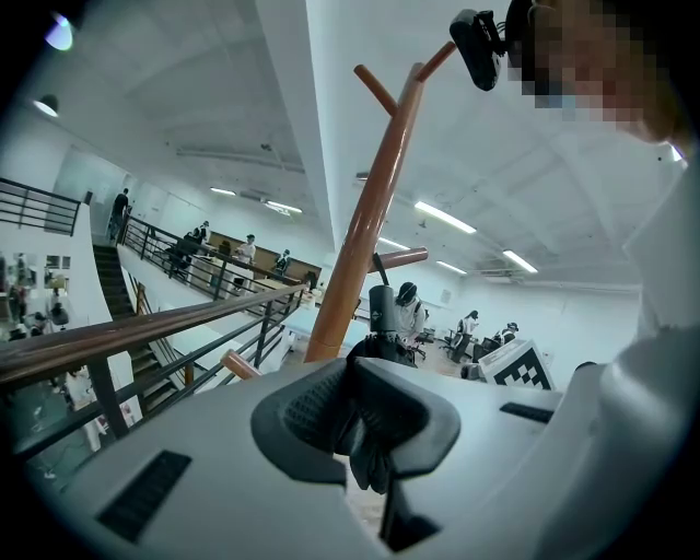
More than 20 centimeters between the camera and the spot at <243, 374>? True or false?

False

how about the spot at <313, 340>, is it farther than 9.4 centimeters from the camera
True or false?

True

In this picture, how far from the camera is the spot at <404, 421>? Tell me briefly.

It's about 6.0 centimeters away.

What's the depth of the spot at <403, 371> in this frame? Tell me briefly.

Close to 8.2 centimeters.

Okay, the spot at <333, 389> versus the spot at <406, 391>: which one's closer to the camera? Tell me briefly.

That's the spot at <406, 391>.

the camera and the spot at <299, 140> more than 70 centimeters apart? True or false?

True

